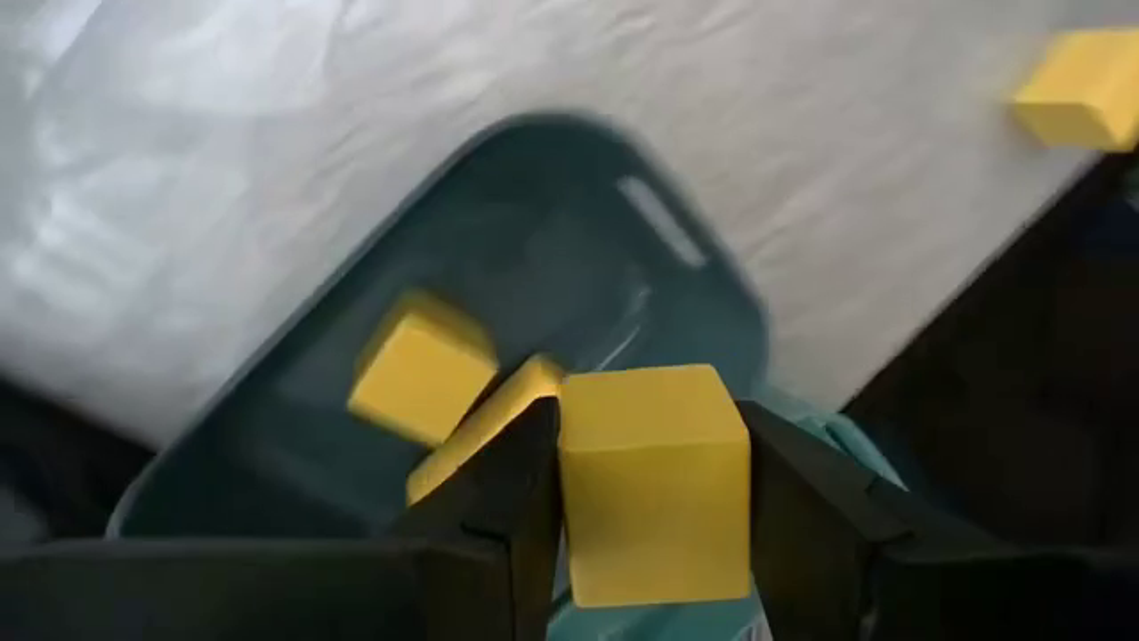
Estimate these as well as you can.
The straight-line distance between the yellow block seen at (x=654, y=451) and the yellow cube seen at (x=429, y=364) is 9.3 cm.
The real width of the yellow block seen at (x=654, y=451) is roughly 2.7 cm.
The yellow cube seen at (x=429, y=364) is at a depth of 15.9 cm.
